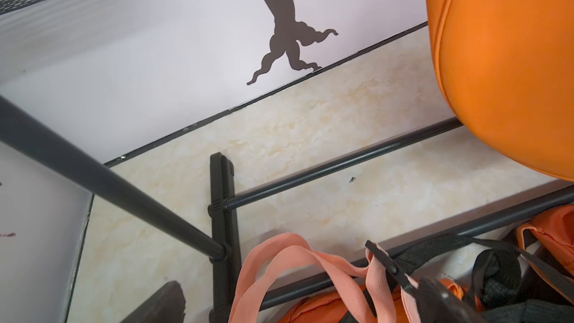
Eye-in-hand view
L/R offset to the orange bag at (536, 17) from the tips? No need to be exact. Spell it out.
twenty centimetres right
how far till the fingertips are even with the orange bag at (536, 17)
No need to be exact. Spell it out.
seventeen centimetres
